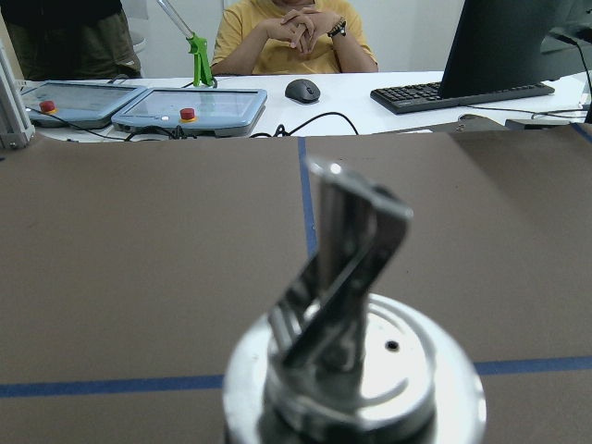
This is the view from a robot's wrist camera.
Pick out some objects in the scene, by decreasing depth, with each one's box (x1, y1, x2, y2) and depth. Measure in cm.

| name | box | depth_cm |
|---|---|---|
| black wristwatch | [327, 17, 346, 38] | 131.3 |
| green desk lamp | [157, 0, 214, 86] | 105.6 |
| black computer mouse | [285, 79, 321, 104] | 105.1 |
| black keyboard | [370, 82, 554, 114] | 101.4 |
| black computer monitor | [439, 0, 592, 98] | 62.3 |

